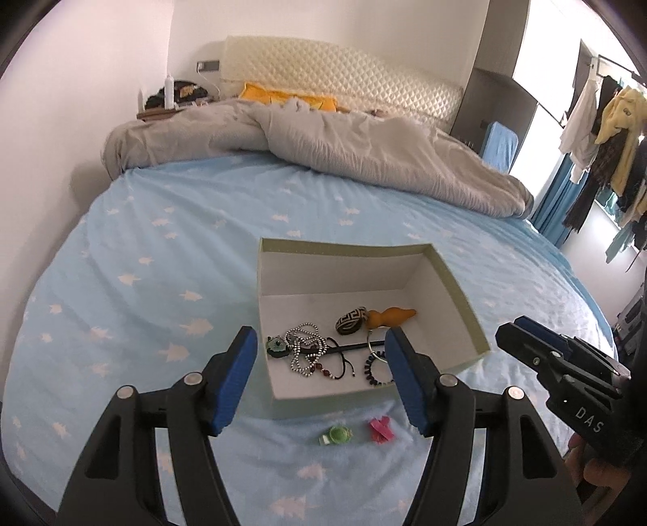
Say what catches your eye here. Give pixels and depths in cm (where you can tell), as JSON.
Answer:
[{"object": "key ring", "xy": [375, 348]}, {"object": "bead necklace", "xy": [305, 350]}, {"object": "patterned band", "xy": [351, 319]}, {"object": "green charm", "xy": [337, 435], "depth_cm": 22.3}, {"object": "dark bead bracelet", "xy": [375, 370]}, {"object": "box", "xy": [453, 286], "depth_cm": 29.2}]

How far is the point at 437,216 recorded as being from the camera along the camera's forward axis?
24.60 inches

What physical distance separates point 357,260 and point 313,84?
4.995 feet

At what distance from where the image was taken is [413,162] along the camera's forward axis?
69.1 cm

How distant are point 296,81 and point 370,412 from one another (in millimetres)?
1707

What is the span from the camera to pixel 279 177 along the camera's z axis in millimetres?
609

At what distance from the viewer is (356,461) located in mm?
208

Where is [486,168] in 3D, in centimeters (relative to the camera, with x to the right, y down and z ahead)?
(69.9, -41.0, 81.7)

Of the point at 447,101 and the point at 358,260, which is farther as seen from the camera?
the point at 447,101

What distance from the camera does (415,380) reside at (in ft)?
0.254

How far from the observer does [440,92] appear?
4.389 feet

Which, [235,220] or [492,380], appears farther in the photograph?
[235,220]

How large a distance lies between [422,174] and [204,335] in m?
0.684

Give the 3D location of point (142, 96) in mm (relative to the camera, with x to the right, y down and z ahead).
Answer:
(-1099, -1051, 961)

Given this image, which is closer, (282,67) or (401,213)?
(401,213)

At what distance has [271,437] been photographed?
215 mm

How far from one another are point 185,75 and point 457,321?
6.633 ft

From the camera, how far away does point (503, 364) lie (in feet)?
1.060
